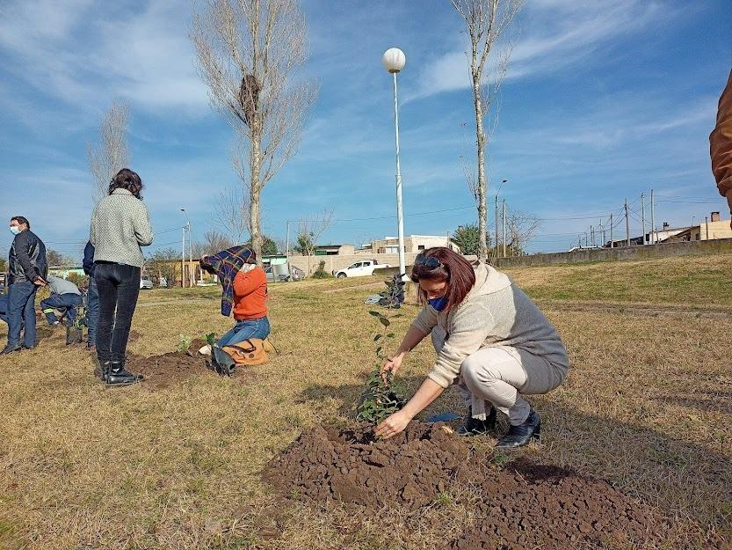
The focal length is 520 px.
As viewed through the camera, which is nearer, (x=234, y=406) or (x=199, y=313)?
(x=234, y=406)

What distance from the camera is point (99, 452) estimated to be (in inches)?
122

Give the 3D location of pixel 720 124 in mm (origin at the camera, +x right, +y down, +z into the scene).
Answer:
(1205, -511, 1783)

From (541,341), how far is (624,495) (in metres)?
0.92

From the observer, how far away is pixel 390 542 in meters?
2.09

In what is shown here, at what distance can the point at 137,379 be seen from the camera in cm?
470

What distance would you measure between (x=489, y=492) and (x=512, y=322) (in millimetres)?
950

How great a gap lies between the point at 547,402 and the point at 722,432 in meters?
1.08

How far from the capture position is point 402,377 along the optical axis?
193 inches

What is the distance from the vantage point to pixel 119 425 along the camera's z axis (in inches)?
140

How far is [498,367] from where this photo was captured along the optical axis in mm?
2848

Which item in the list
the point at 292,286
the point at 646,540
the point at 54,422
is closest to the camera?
the point at 646,540

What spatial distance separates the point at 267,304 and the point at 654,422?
11191mm

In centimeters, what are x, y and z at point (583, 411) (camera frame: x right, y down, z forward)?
(152, 95, 365)

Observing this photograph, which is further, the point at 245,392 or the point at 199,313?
the point at 199,313

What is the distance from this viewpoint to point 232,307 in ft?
18.4

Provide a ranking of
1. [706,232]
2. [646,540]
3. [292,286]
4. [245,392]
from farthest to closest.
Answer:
1. [706,232]
2. [292,286]
3. [245,392]
4. [646,540]

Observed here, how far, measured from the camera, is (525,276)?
1852 cm

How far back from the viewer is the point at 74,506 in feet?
7.95

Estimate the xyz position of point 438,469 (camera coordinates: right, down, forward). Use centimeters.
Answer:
(35, 93, 251)

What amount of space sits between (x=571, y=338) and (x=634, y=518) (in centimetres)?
480

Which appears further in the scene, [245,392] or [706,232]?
[706,232]

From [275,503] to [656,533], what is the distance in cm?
160
